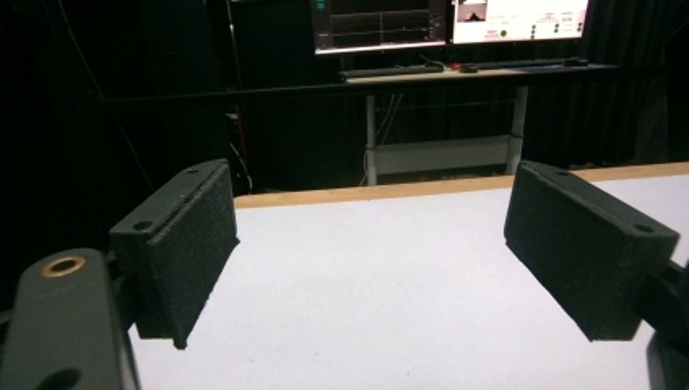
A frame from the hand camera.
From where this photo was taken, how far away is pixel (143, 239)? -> Approximately 0.2 feet
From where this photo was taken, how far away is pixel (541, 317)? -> Approximately 0.8 feet
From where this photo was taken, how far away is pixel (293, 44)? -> Approximately 6.4 feet
